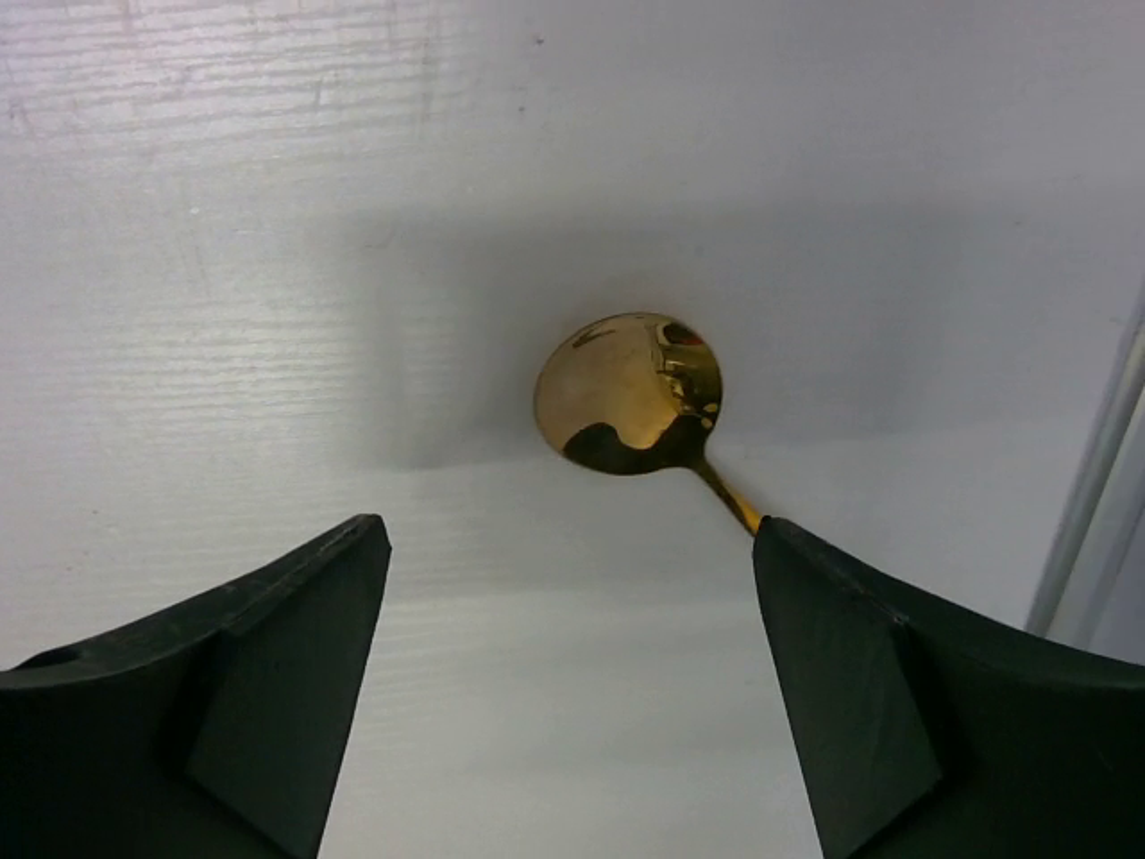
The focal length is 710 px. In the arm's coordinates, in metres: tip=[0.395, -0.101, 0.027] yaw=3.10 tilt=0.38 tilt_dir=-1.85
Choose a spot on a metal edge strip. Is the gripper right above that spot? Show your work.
Metal edge strip: pixel (1092, 519)
Spot straight below the gripper: (559, 472)
Error right in the image ≈ 0.150 m
Error up in the image ≈ -0.030 m
Image right, in the arm's axes = (cos(yaw), sin(yaw)) = (cos(3.10), sin(3.10)) = (-0.999, 0.042)
Image up, in the arm's axes = (-sin(yaw), cos(yaw)) = (-0.042, -0.999)
Move = error right * image right + error up * image up = 0.150 * (-0.999, 0.042) + (-0.030) * (-0.042, -0.999) = (-0.149, 0.036) m
New position = tip + move = (0.395, -0.101) + (-0.149, 0.036) = (0.246, -0.065) m
Length of the move = sqrt((-0.149)^2 + 0.036^2) = 0.153 m
Lined up (within 0.02 m)? 0.153 >= 0.02, so no
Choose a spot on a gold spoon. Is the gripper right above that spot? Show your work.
Gold spoon: pixel (627, 396)
Spot straight below the gripper: (559, 472)
Error right in the image ≈ 0.015 m
Error up in the image ≈ 0.020 m
Image right, in the arm's axes = (cos(yaw), sin(yaw)) = (cos(3.10), sin(3.10)) = (-0.999, 0.042)
Image up, in the arm's axes = (-sin(yaw), cos(yaw)) = (-0.042, -0.999)
Move = error right * image right + error up * image up = 0.015 * (-0.999, 0.042) + 0.020 * (-0.042, -0.999) = (-0.016, -0.019) m
New position = tip + move = (0.395, -0.101) + (-0.016, -0.019) = (0.379, -0.120) m
Length of the move = sqrt((-0.016)^2 + (-0.019)^2) = 0.025 m
Lined up (within 0.02 m)? 0.025 >= 0.02, so no
